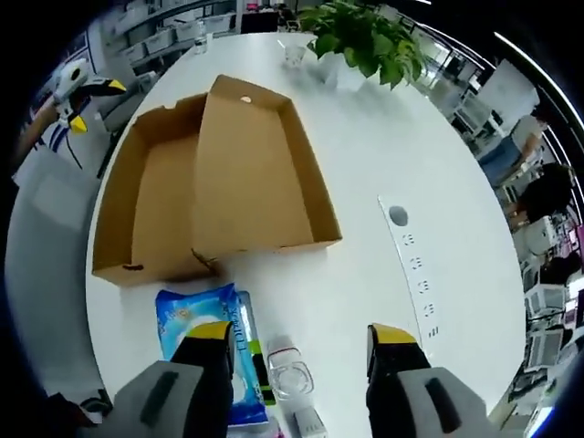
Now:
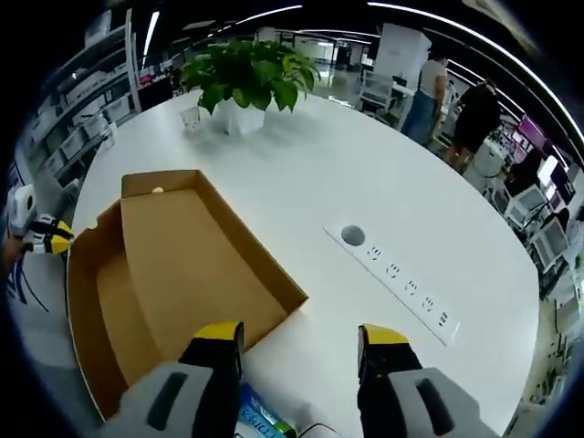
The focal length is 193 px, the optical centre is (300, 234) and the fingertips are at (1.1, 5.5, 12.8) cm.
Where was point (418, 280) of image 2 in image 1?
[431, 285]
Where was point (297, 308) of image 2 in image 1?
[326, 242]
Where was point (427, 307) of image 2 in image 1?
[427, 312]
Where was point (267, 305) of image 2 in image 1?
[302, 228]
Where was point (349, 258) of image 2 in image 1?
[386, 232]
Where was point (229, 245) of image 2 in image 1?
[293, 169]
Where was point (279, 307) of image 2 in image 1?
[310, 235]
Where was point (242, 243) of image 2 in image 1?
[305, 173]
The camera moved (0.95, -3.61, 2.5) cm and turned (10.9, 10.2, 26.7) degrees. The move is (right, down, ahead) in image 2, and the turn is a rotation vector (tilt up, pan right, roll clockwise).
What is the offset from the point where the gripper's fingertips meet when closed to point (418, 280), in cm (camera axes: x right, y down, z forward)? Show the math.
In image 1: (431, 285)
Lens distortion: too large to triangulate
Depth by eye ≈ 27.2 cm
Right of the camera ≈ 19.7 cm
Down from the camera ≈ 7.7 cm
Offset = (right, down, depth) − fingertips = (19.7, 7.7, 27.2) − (1.1, 5.5, 12.8) = (18.6, 2.2, 14.4) cm
Would the fingertips close on that exact spot? no
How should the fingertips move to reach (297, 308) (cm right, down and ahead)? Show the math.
In image 1: (326, 242)
Lens distortion: too large to triangulate
Depth by eye ≈ 20.7 cm
Right of the camera ≈ -0.3 cm
Down from the camera ≈ 8.3 cm
Offset = (right, down, depth) − fingertips = (-0.3, 8.3, 20.7) − (1.1, 5.5, 12.8) = (-1.4, 2.8, 7.9) cm
Would the fingertips close on that exact spot? no
